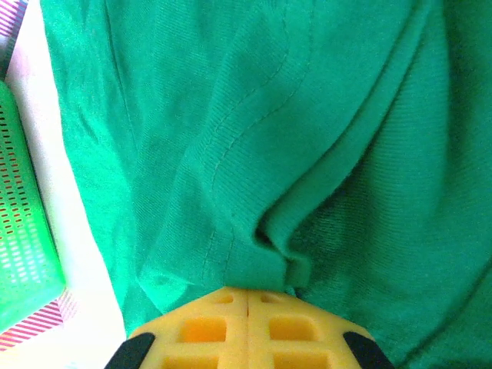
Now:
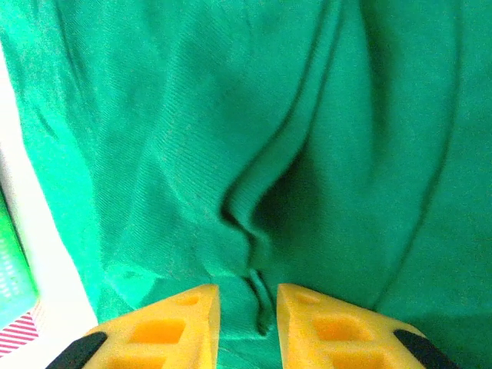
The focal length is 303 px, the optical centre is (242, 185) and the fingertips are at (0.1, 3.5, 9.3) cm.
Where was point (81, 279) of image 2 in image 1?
[109, 276]
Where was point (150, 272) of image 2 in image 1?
[182, 279]
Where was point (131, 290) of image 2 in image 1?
[161, 294]
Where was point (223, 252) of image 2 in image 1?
[259, 268]
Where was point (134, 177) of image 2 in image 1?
[171, 185]
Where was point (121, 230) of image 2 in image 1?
[156, 236]
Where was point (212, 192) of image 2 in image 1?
[248, 213]
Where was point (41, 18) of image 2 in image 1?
[89, 22]
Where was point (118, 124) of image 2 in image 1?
[161, 130]
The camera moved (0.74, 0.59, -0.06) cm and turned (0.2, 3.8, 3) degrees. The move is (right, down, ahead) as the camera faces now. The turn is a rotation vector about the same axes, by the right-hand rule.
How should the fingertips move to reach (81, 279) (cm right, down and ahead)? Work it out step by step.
Match in image 1: (109, 276)
Lens distortion: small
Corrected for the turn = (109, 276) rotated by (-0.2, -3.8, -3) degrees = (89, 288)
Disparity in y = 288 - 279 = 9 px, too small to triangulate
Depth by eye ~ 20.6 cm
Right of the camera ~ -11.1 cm
Down from the camera ~ 6.5 cm
From the fingertips = (right, down, depth) - fingertips = (-11.1, 6.5, 20.6) - (0.1, 3.5, 9.3) = (-11.2, 3.0, 11.3) cm
Would closing now pinch that exact spot? no
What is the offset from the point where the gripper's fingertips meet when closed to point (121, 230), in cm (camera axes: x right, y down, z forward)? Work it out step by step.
Match in image 1: (156, 236)
Lens distortion: small
Corrected for the turn = (156, 236) rotated by (-0.2, -3.8, -3) degrees = (137, 243)
Disparity in x = 137 - 121 = 16 px
Pixels from centre = 137 - 242 = -105 px
Depth = (focal length * move right - pixels from centre * move ahead) / disparity = (303 * 0.74 - (-105) * (-0.06)) / 16 = (224.22 - 6.3) / 16 = 217.92 / 16 = 13.6 cm
Right of the camera = (x - centre x) * depth / focal length = (121 - 242) * 13.6 / 303 = -5.4 cm
Down from the camera = (y - centre y) * depth / focal length = (230 - 185) * 13.6 / 303 = 2.0 cm
From the fingertips = (right, down, depth) - fingertips = (-5.4, 2.0, 13.6) - (0.1, 3.5, 9.3) = (-5.5, -1.5, 4.3) cm
Would closing now pinch that exact spot? no
